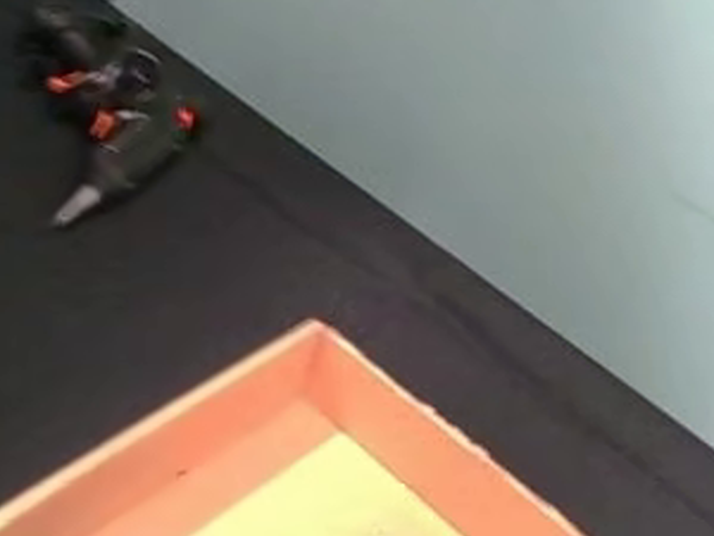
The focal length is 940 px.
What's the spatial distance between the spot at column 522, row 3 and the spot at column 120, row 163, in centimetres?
39.0 cm
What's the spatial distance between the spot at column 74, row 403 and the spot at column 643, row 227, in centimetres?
49.3 cm
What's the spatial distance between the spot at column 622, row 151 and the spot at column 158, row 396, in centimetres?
45.4 cm
